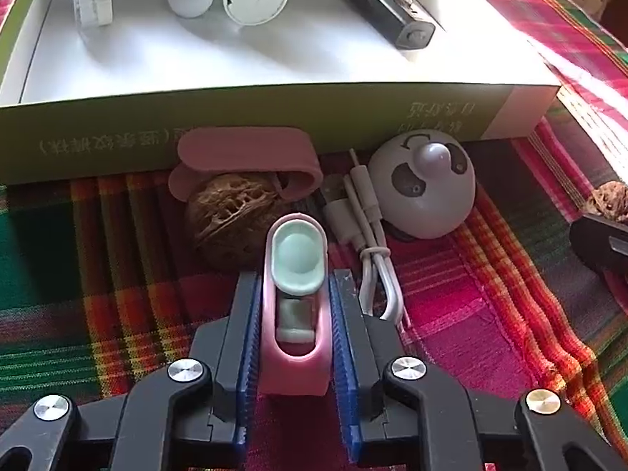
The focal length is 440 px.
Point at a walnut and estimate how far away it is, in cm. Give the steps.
Pixel: (230, 217)
Edges: (199, 251), (280, 184)
Size in the image = √((280 - 199)² + (251 - 184)²) = 105 px
Real size ≈ 3.1 cm
Depth = focal length × real size / size in the image = 440 × 3.1 / 105 = 13.0 cm
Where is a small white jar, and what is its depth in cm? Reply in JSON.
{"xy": [91, 1], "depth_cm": 18.2}
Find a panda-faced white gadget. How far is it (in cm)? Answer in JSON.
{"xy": [425, 183], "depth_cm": 14.8}
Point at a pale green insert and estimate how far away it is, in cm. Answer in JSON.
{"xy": [293, 294], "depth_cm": 11.0}
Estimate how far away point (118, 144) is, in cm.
13.4
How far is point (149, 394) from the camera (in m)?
0.07
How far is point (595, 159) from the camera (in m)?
0.21
